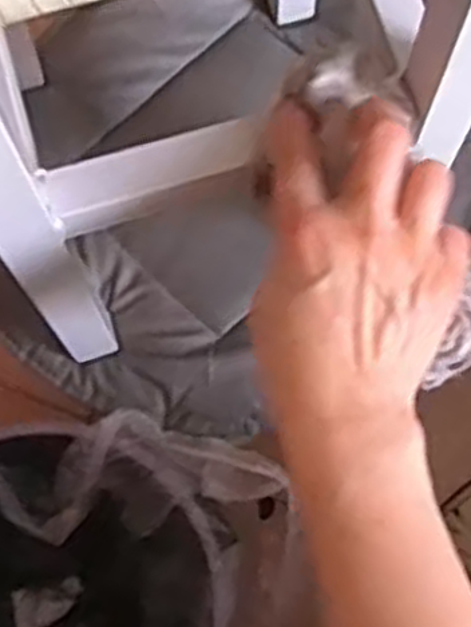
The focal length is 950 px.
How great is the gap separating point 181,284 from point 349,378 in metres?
0.304

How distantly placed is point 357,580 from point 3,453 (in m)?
0.395

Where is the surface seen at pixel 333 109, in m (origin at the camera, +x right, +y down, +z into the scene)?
(0.046, -0.095, 0.444)

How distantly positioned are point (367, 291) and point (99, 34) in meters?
0.417

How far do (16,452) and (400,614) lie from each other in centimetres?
40.7

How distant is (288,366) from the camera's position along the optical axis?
38.6 cm

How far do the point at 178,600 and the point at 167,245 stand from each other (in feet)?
0.818

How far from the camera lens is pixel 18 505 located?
65.5 cm

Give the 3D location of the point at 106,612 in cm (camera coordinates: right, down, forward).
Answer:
(-11.1, 26.1, 84.3)

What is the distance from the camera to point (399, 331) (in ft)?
1.299

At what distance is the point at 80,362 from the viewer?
66.4 cm

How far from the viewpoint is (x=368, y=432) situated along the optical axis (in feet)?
1.223

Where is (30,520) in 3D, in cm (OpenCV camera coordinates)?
(-13.8, 14.0, 65.6)

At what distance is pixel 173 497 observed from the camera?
638 millimetres

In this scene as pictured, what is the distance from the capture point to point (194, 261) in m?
0.667

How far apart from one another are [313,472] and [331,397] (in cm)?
3.1

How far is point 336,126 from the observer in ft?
1.449

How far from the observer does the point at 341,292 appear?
39.1 centimetres
